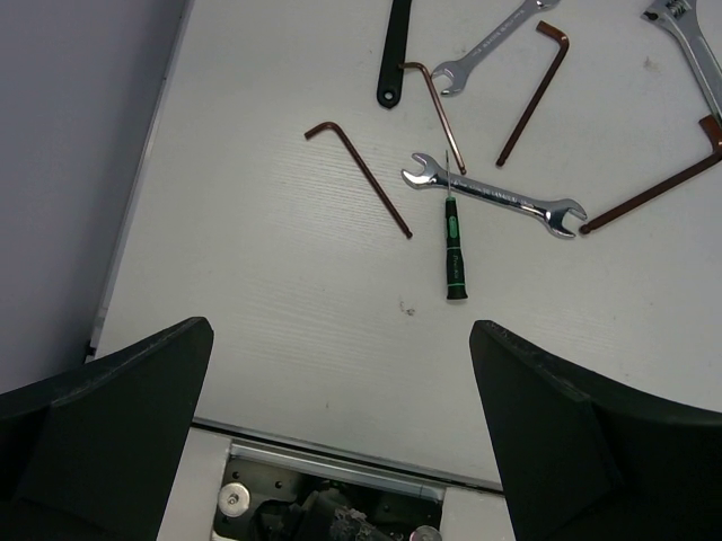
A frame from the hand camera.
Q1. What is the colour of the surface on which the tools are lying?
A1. White or off-white

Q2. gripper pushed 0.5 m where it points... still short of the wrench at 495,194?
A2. nope

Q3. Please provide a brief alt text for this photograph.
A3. Wrenches, hex keys and a small screwdriver lie scattered on a flat surface, viewed from between two gripper fingers.

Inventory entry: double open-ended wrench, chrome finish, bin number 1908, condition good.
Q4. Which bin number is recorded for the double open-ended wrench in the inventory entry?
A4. The recorded bin number is 1908.

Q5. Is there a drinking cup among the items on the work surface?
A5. No, there is not.

